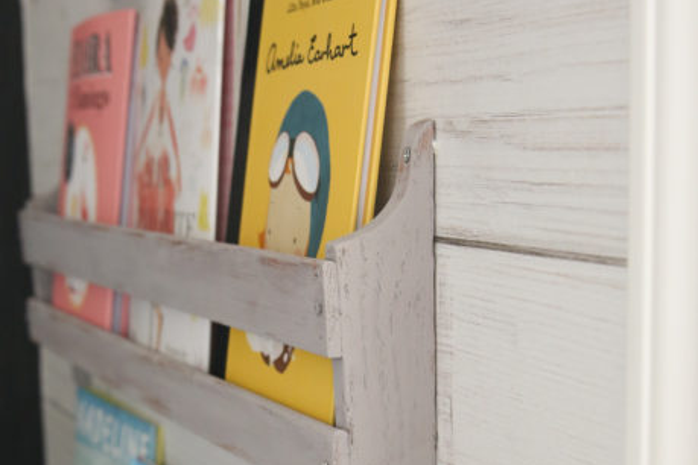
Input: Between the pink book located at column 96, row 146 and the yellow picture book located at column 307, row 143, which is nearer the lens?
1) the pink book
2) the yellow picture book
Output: 2
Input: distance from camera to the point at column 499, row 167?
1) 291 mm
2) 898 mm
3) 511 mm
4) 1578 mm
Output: 2
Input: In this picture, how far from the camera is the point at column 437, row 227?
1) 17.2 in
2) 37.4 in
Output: 2
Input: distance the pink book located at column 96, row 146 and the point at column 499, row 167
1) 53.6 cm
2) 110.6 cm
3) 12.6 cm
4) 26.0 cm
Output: 1
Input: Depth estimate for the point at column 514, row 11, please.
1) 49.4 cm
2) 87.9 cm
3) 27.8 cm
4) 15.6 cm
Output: 2
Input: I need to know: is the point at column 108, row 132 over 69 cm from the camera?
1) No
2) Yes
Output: 2
